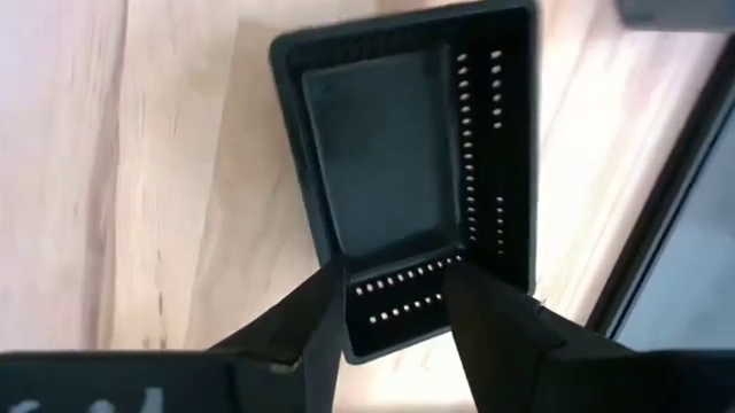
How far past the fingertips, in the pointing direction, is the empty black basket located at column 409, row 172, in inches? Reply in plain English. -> The approach depth from the fingertips to the empty black basket located at column 409, row 172 is about 4.9 inches.
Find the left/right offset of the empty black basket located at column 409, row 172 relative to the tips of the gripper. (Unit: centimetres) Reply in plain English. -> The TCP must translate sideways to align with the empty black basket located at column 409, row 172, by 1.6 centimetres right.
